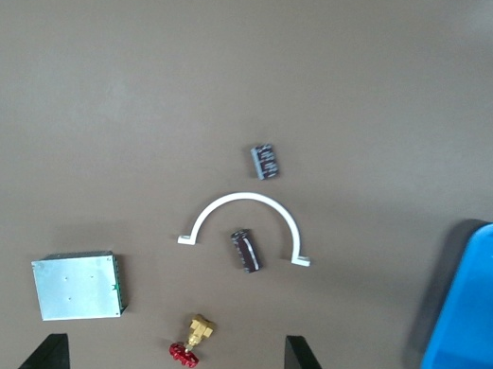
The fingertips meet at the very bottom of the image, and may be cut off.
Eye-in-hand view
Measured along the approach axis, the fingertips are short of the white curved bracket at (298, 259) by 379 mm.
Seen from the wrist camera, the white curved bracket at (298, 259) is offset from the fingertips by 156 mm right.
